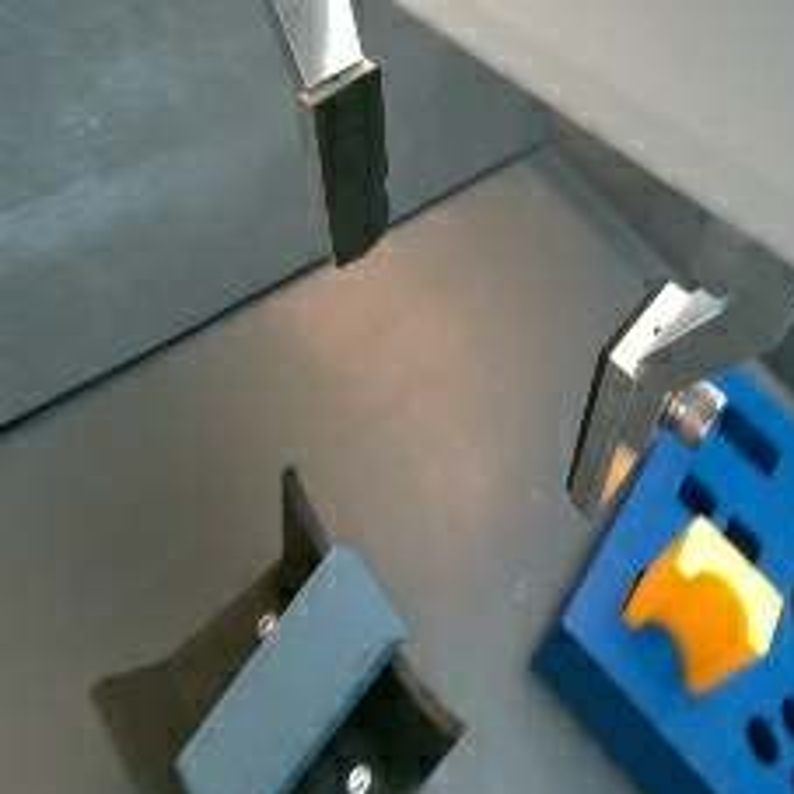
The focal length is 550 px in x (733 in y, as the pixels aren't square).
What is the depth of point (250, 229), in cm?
38.4
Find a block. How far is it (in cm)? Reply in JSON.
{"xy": [341, 631], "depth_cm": 22.6}
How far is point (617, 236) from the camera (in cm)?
53.2
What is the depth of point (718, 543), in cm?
26.3
